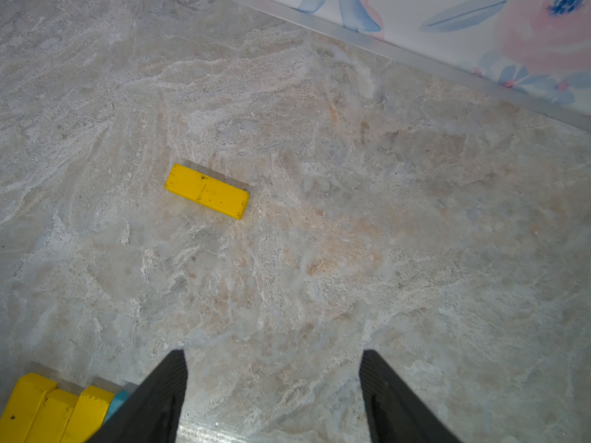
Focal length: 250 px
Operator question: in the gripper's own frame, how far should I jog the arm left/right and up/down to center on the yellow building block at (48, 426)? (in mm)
left 213 mm; down 175 mm
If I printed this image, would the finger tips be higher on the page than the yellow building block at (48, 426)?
yes
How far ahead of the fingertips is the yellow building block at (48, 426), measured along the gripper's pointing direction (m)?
0.063 m
